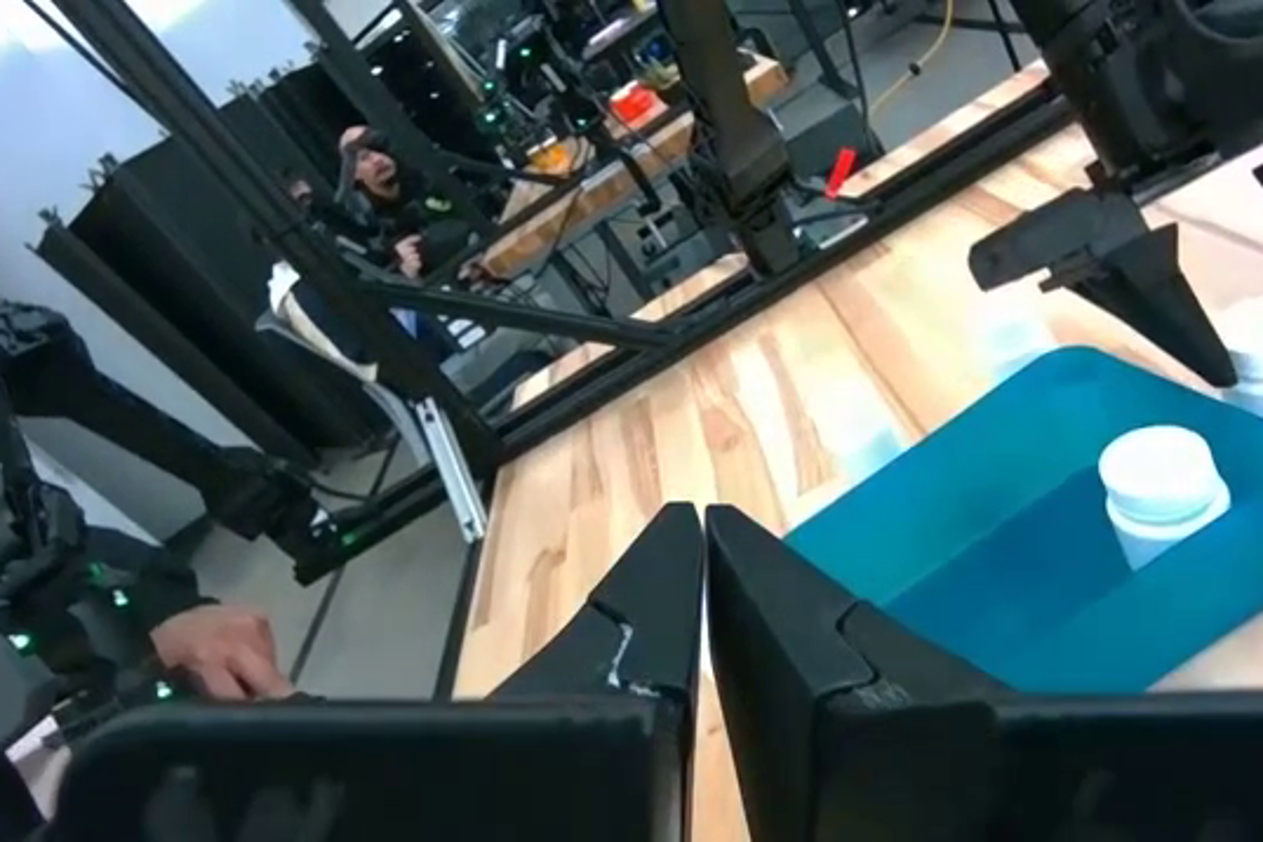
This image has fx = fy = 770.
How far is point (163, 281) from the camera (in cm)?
338.8
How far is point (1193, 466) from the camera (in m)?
0.271
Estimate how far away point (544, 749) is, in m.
0.034
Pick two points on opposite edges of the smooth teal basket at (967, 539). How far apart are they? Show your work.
Actual size ~ 13.5 cm
Edge pixels: (979, 402), (1168, 669)
Size in pixels = sqrt((1168 - 979)**2 + (669 - 402)**2) = 327 px
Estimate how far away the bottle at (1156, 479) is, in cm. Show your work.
Actual size ~ 4.2 cm
Edge pixels: (1134, 432), (1183, 536)
Size in pixels = sqrt((1183 - 1134)**2 + (536 - 432)**2) = 115 px
Depth = focal length * actual size / size in pixels = 770 * 4.2 / 115 = 28.1 cm
